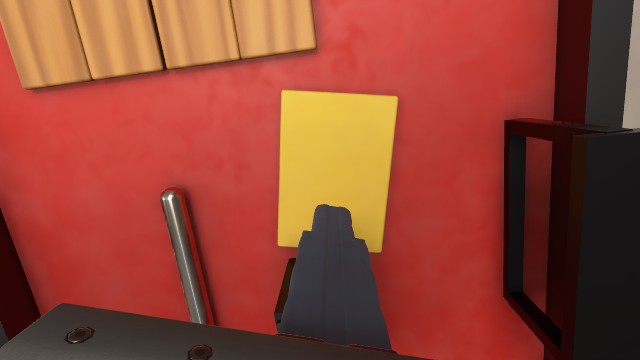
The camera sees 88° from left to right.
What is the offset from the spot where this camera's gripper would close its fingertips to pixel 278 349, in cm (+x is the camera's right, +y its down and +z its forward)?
(-1.5, 0.8, -13.7)

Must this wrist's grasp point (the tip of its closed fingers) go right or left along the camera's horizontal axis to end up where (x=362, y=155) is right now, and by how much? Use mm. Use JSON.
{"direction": "right", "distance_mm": 35}

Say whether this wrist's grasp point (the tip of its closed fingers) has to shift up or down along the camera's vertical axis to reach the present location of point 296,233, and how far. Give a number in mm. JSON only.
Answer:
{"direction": "down", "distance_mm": 28}

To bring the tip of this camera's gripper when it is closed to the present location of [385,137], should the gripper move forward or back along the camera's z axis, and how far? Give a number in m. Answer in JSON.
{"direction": "forward", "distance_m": 0.108}

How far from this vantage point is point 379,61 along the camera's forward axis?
0.304m

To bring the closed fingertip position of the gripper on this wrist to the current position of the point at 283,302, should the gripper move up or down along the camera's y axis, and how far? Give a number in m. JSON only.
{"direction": "down", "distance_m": 0.075}

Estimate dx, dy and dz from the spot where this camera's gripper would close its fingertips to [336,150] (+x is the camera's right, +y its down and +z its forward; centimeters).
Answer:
(0.9, -5.6, 11.3)

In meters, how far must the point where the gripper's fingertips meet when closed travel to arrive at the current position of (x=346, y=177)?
0.124

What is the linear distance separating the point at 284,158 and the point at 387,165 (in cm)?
10.1

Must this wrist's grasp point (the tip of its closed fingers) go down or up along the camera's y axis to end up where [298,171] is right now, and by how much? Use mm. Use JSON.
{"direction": "up", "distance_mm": 36}

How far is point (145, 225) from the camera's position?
35.2 centimetres

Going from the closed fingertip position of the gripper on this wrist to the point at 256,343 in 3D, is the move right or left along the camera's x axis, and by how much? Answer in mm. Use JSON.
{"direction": "left", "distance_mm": 20}

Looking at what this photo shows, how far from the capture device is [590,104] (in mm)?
268

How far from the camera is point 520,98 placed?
0.307 meters

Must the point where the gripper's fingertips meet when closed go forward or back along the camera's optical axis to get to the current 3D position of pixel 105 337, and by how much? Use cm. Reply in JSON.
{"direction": "back", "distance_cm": 14.1}

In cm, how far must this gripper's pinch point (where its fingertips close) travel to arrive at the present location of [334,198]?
12.5

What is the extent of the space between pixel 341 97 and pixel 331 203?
10.4 centimetres

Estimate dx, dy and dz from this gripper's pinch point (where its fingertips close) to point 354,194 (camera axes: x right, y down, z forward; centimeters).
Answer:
(2.8, -1.3, 12.3)

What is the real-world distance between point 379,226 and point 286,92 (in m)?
0.161

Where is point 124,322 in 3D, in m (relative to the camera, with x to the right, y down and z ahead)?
(-0.042, 0.030, 0.070)
